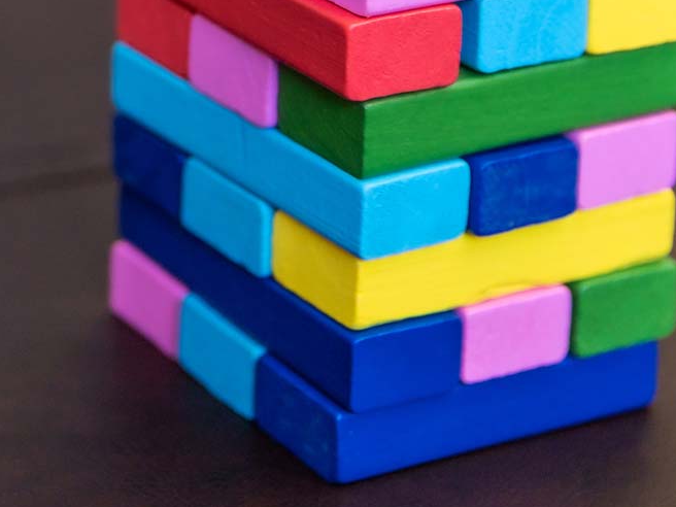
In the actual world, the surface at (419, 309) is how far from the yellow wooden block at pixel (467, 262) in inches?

0.5 inches.

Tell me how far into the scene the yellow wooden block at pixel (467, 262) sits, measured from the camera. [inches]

21.8 inches.

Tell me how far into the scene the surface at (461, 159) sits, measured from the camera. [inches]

21.6 inches.

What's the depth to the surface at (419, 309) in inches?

21.7 inches.

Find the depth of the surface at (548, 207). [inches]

21.9 inches.

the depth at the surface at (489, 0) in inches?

21.3 inches.

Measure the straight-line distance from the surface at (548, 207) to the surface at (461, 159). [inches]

0.8 inches.

